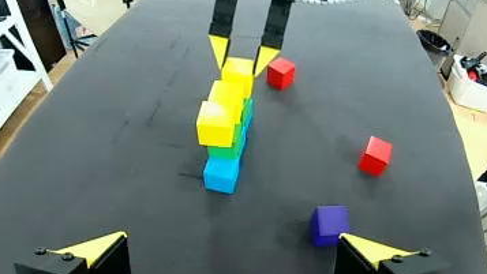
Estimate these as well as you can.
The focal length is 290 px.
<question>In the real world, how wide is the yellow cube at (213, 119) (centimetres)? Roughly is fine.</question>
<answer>Around 3 centimetres</answer>
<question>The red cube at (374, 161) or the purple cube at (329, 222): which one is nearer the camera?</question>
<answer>The purple cube</answer>
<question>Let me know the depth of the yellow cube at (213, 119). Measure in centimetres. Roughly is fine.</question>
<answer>Around 25 centimetres</answer>
